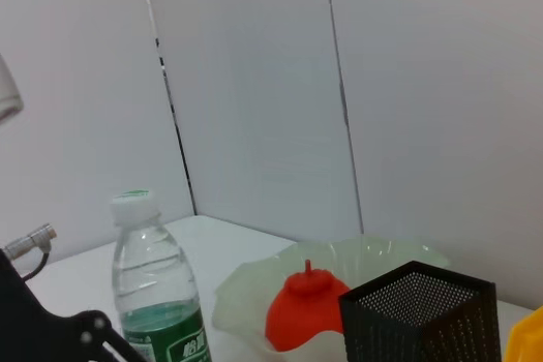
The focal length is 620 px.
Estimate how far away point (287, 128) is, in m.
0.79
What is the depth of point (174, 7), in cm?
89.7
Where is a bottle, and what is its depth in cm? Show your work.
Location: (161, 322)
Edge pixels: (118, 315), (198, 297)
Size in pixels = sqrt((198 - 118)^2 + (315 - 297)^2) = 82 px
Real size: about 5.9 cm
Depth = focal length * real size / size in pixels = 620 * 5.9 / 82 = 44.6 cm
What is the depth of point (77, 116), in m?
0.91
